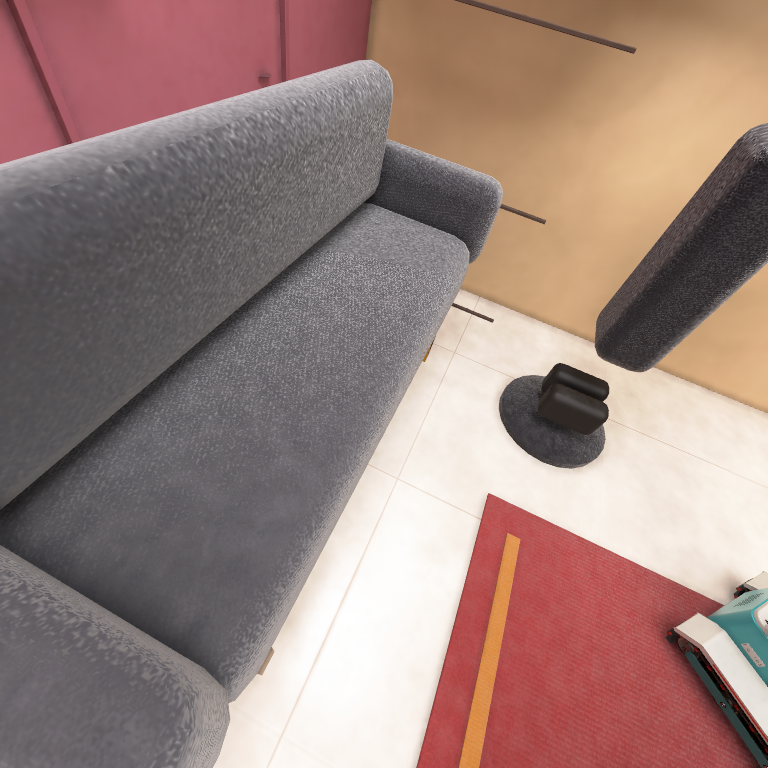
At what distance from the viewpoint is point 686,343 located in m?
1.767

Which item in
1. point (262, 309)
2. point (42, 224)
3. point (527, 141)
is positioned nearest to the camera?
point (42, 224)

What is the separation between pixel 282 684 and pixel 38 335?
0.922 m

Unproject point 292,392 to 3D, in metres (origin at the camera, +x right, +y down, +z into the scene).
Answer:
(-0.171, 0.016, 0.704)

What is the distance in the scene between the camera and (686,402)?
1.787 m

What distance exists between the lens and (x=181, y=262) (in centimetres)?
56.6

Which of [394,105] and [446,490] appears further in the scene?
[394,105]

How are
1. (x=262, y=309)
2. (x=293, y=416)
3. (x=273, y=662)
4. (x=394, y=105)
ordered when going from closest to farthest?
(x=293, y=416), (x=262, y=309), (x=273, y=662), (x=394, y=105)

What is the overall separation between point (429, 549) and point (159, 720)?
943mm

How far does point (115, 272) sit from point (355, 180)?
716 mm

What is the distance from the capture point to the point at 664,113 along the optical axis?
4.211 feet

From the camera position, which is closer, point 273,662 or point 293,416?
point 293,416

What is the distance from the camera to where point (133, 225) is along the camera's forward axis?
18.51 inches

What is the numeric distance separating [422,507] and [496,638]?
39.9 centimetres

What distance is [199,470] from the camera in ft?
1.912

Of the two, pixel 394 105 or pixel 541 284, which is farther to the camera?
pixel 541 284

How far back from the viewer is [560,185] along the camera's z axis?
154.4 cm

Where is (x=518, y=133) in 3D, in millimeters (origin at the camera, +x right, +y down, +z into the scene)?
(529, -985, 1483)

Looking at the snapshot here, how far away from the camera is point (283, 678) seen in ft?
2.982

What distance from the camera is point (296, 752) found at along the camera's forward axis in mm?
834

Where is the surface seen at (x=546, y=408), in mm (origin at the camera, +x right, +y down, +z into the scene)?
(603, 91, 1399)

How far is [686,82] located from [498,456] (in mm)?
1373

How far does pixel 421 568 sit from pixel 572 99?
66.28 inches
